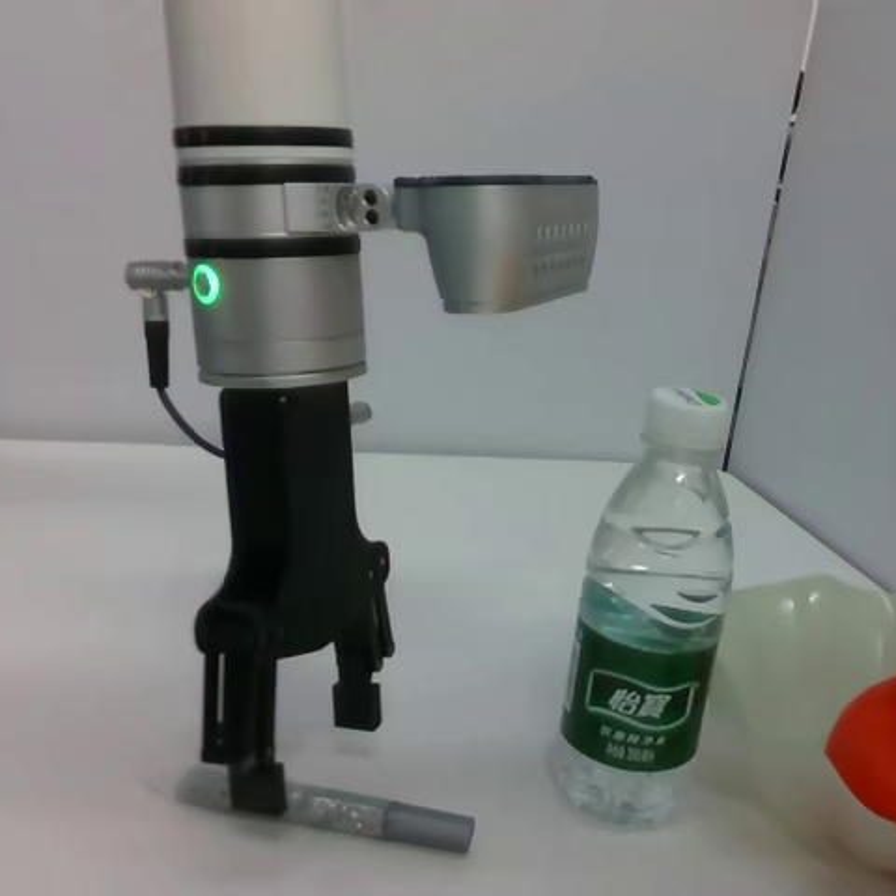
<question>I'm curious how long the bottle at (641,616) is. [metres]</question>
<answer>0.18 meters</answer>
<question>Please work out how wide the bottle at (641,616) is. [metres]</question>
<answer>0.06 meters</answer>
<question>What distance separates the bottle at (641,616) from the camera in metres?</question>
<answer>0.44 meters</answer>
